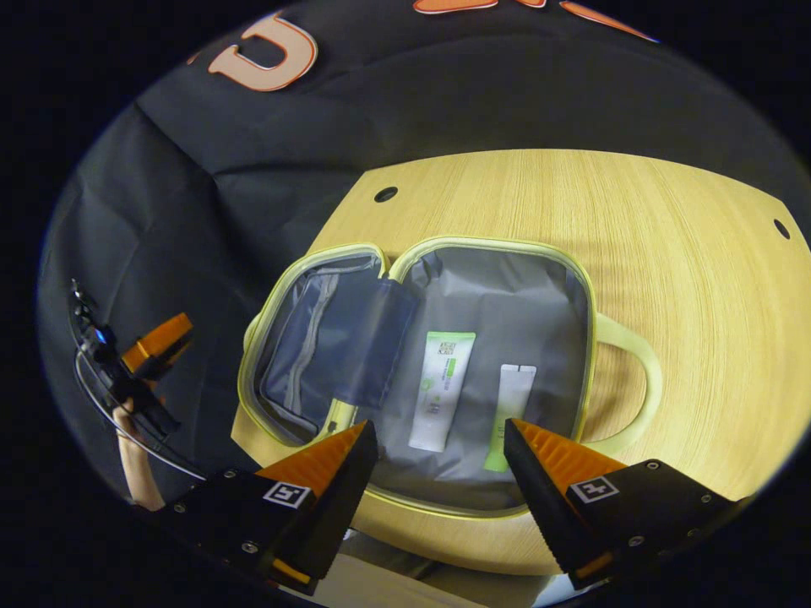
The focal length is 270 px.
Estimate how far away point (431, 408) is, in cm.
27.2
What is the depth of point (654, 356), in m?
0.17
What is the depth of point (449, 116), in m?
0.39
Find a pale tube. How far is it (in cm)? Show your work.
Pixel: (448, 351)
Opposite edges: (419, 386), (459, 393)
Span in pixels = sqrt((459 - 419)^2 + (393 - 386)^2) = 41 px
Physical span: about 4.4 cm
Distance = focal length * physical span / span in pixels = 270 * 4.4 / 41 = 29.0 cm
